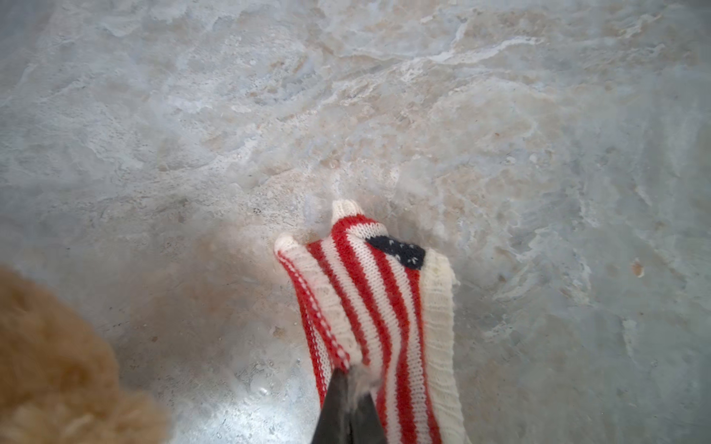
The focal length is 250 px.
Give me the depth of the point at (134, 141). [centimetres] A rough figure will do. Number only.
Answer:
21
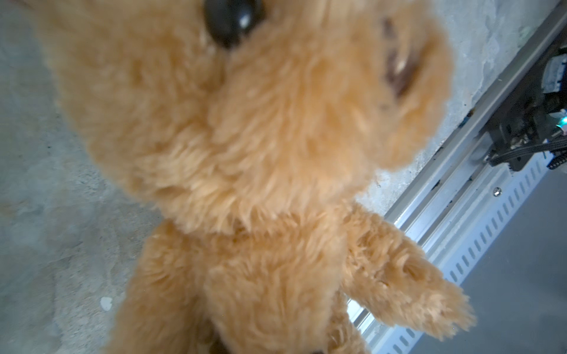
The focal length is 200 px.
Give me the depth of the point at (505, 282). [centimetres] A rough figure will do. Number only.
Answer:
26
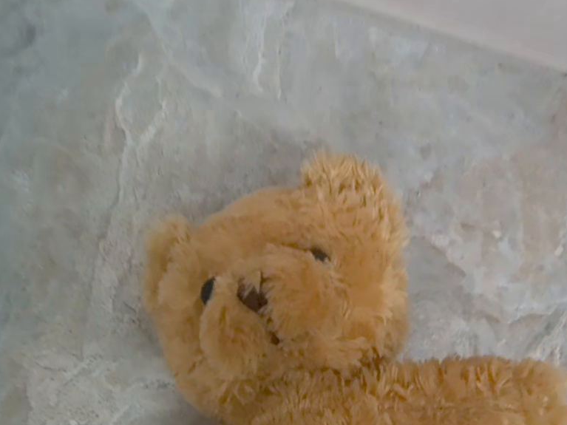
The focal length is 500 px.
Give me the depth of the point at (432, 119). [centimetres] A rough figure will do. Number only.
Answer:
40
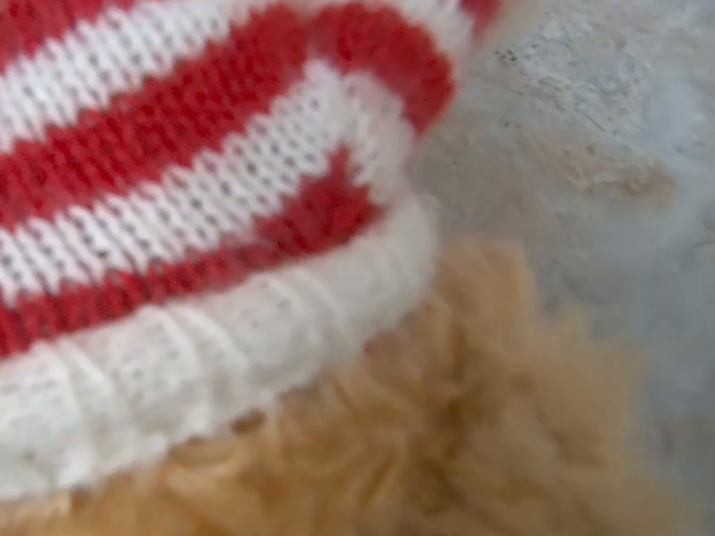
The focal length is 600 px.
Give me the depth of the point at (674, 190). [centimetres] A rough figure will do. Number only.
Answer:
19
